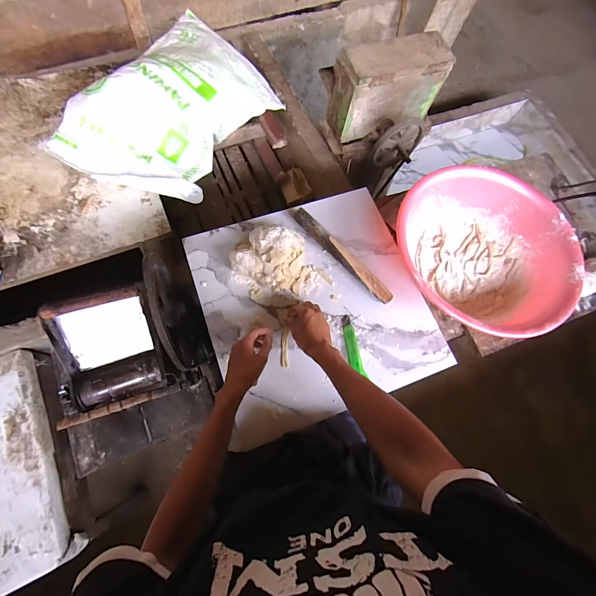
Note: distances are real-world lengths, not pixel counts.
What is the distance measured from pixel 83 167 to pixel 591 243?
146.6 cm

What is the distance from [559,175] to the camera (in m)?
0.904

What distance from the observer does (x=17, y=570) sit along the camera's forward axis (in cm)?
67.7

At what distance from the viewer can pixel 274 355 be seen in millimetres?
658

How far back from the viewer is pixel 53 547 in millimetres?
697

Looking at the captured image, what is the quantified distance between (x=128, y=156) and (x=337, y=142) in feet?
2.224

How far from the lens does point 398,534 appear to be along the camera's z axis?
30.0 cm

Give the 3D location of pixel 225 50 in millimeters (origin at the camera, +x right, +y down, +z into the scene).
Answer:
(-237, -808, 1002)

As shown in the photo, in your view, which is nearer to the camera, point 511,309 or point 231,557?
point 231,557

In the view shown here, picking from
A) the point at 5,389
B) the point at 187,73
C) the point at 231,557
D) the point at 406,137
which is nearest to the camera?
the point at 231,557

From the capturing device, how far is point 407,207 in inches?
27.40

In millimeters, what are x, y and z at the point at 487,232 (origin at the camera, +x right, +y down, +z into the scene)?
(501, -173, 812)

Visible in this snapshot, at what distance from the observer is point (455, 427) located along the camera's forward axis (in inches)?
58.32

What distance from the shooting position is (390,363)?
679mm

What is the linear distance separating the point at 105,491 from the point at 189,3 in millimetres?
1858

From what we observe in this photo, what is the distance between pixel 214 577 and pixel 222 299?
50.2 centimetres

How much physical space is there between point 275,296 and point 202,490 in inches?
15.75

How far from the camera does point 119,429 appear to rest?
30.50 inches

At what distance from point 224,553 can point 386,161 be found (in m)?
1.200

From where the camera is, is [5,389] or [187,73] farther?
[187,73]

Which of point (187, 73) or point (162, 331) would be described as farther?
point (187, 73)

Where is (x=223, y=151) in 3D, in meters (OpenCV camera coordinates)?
(-0.311, -0.613, 1.286)

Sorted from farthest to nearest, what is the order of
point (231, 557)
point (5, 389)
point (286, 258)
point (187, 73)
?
1. point (187, 73)
2. point (5, 389)
3. point (286, 258)
4. point (231, 557)
